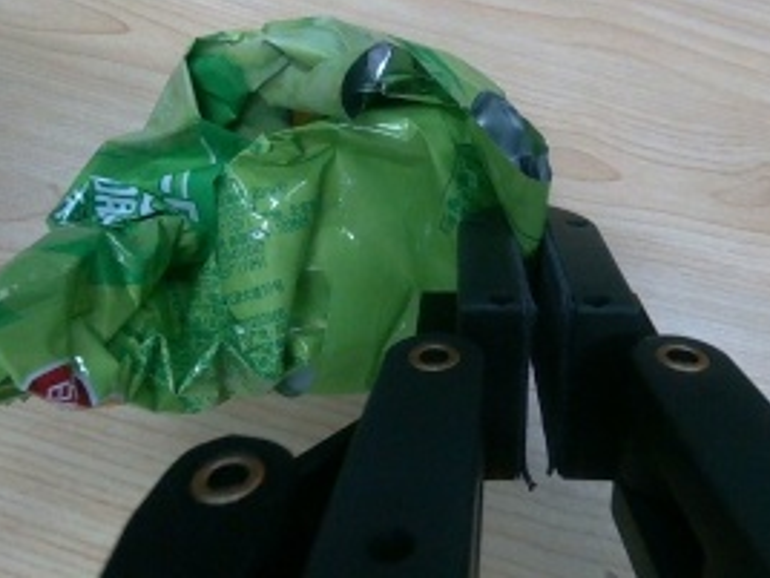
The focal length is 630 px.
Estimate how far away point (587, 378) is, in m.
0.080
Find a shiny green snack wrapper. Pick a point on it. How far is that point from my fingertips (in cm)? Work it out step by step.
Where the fingertips would meet: at (507, 280), depth ≈ 11.2 cm
Shiny green snack wrapper: at (234, 265), depth ≈ 9.5 cm
Forward = object depth - fingertip depth = 9.5 - 11.2 = -1.7 cm
Right of the fingertips ≈ -4.3 cm
Down from the fingertips ≈ -0.3 cm
Total distance = √(forward² + right² + down²) = √((-1.7)² + (-4.3)² + (-0.3)²) = 4.6 cm
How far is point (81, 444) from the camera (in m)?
0.142
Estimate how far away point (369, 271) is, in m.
0.101
